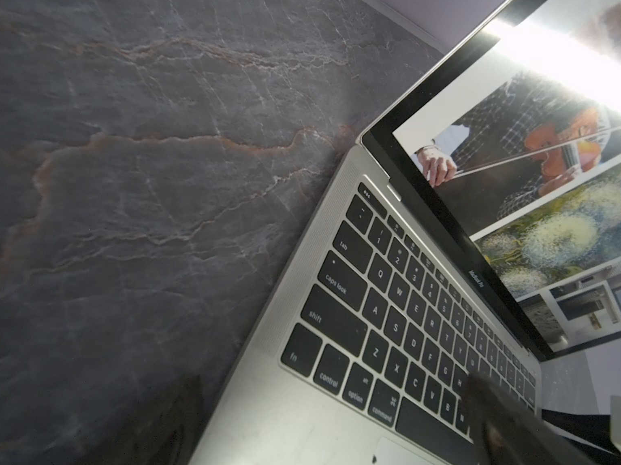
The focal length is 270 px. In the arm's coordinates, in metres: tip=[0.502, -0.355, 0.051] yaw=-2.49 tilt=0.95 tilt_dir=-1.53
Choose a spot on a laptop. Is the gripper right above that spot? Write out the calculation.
Laptop: at (291, 436)
Where the gripper would land: (288, 377)
Offset right in the image ≈ 0.002 m
Offset up in the image ≈ -0.022 m
Image right, in the arm's axes = (cos(yaw), sin(yaw)) = (cos(-2.49), sin(-2.49)) = (-0.795, -0.606)
Image up, in the arm's axes = (-sin(yaw), cos(yaw)) = (0.606, -0.795)
Move = offset right × image right + offset up × image up = 0.002 × (-0.795, -0.606) + (-0.022) × (0.606, -0.795) = (-0.015, 0.016) m
New position = tip + move = (0.502, -0.355) + (-0.015, 0.016) = (0.487, -0.339) m
Distance to move = √((-0.015)² + 0.016²) = 0.022 m
Lined up (within 0.02 m)? 0.022 ≥ 0.02, so no
